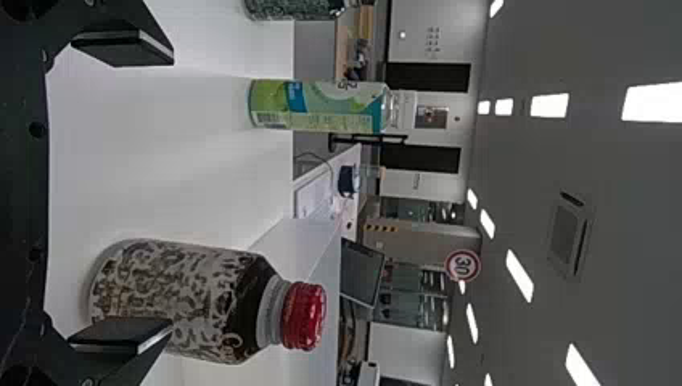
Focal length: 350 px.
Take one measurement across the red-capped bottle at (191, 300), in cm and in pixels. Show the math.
Real span ≈ 13.1 cm
Endpoints: (93, 286), (323, 321)
Apparent span = √((323 − 93)² + (321 − 286)²) = 233 px
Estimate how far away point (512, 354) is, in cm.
513.0
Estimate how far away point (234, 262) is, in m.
0.195
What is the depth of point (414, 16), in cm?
958.6
